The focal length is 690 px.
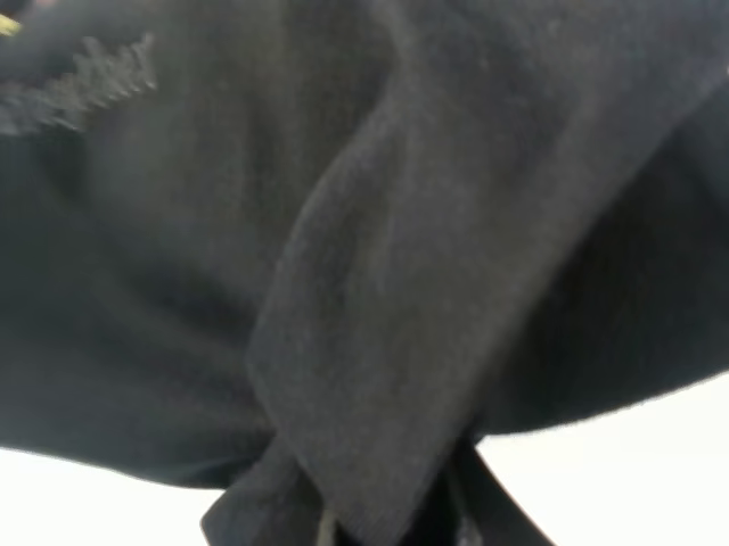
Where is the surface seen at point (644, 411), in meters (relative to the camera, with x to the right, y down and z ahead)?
(0.105, 0.052, 0.265)

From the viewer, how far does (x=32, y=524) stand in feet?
0.77

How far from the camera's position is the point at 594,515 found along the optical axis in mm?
261

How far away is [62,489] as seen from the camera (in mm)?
237

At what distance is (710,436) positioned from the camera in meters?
0.27

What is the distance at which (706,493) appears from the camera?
0.27 meters

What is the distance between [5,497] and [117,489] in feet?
0.12

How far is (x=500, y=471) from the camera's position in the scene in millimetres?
256

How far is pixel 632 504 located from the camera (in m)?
0.26

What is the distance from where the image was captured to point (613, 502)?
262 mm

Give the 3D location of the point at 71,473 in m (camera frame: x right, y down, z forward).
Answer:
(-0.100, 0.067, 0.237)

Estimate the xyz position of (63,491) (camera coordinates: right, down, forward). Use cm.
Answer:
(-10.3, 7.4, 23.7)

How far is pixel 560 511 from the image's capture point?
0.851 ft
